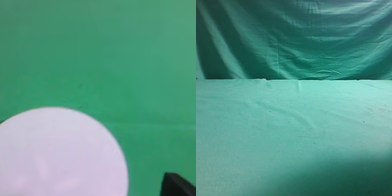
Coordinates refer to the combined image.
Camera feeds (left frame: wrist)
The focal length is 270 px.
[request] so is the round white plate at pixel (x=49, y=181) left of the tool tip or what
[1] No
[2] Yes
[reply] [2] Yes
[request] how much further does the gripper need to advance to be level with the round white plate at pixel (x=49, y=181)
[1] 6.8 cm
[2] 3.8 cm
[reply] [1] 6.8 cm
